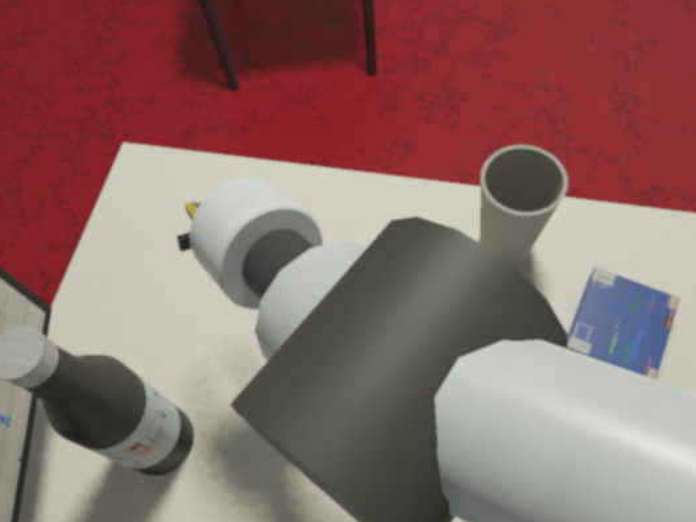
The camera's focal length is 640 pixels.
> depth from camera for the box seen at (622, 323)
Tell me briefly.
Looks like 0.534 m.
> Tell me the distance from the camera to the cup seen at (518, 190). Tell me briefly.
Its depth is about 0.569 m.
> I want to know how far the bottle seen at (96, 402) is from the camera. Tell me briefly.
Estimated at 0.394 m.
